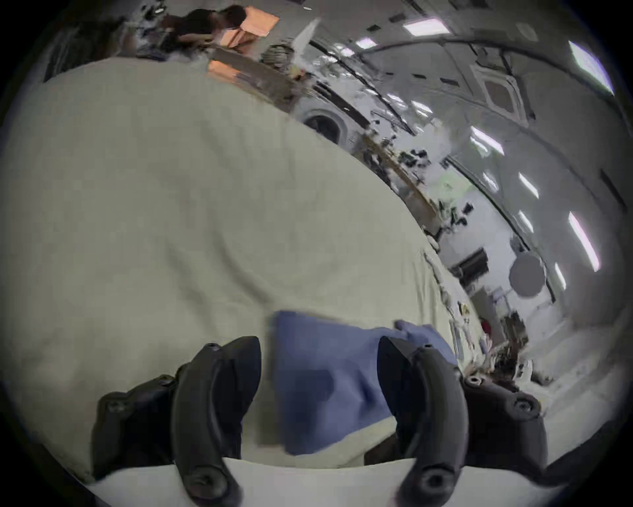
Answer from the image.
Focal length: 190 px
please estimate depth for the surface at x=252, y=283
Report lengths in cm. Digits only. 17.0
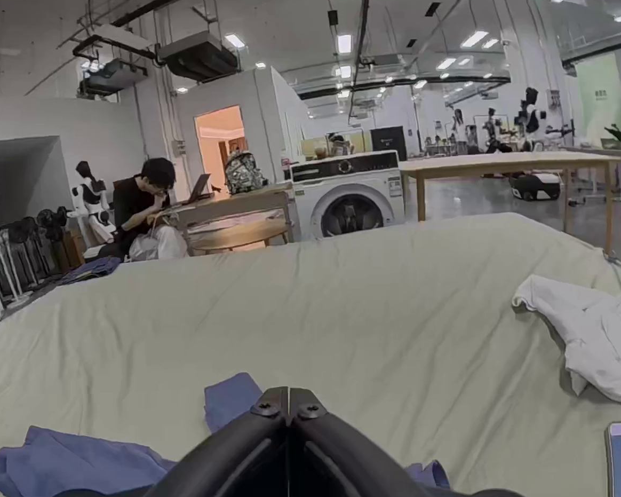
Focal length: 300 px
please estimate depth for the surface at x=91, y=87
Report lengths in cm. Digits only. 452.0
